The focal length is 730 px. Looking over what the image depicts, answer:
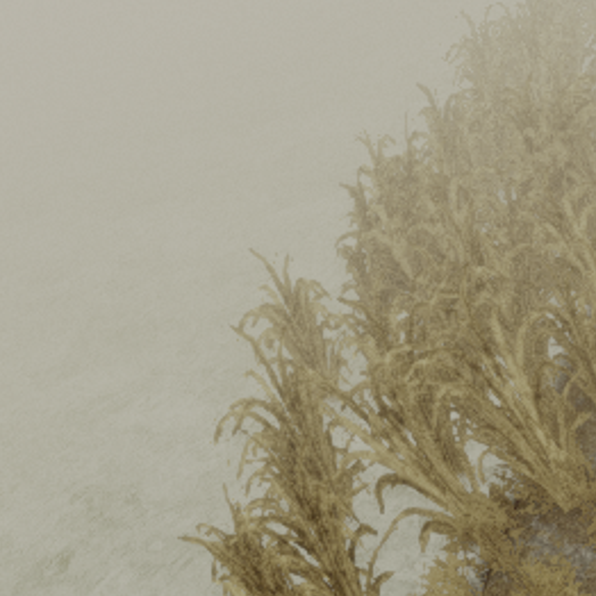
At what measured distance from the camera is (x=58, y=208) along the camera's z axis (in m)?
22.6

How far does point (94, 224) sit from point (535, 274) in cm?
1380

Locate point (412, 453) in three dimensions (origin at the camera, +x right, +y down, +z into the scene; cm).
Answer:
(74, 102, 459)

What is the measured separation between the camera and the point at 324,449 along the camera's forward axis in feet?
17.5

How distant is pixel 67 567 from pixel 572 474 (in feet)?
16.1

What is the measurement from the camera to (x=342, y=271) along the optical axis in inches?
431

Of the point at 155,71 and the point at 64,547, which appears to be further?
the point at 155,71

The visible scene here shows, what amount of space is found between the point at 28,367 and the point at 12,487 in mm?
3753

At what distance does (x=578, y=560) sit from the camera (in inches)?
168

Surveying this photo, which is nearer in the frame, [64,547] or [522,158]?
[64,547]

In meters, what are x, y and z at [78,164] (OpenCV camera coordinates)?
(-7.80, -4.37, 27.86)

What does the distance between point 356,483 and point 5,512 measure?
14.5 ft

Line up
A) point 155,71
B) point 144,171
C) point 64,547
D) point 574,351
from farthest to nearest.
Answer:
1. point 155,71
2. point 144,171
3. point 64,547
4. point 574,351

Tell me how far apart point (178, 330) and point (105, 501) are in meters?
3.92

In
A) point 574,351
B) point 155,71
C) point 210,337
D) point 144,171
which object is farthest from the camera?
point 155,71

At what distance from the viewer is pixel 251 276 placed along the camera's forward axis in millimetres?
12149

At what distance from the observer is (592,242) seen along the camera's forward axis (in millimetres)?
6348

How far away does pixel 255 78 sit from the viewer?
98.8ft

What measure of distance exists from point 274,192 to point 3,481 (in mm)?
8828

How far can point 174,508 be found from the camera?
711 cm

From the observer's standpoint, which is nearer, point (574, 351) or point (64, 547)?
point (574, 351)
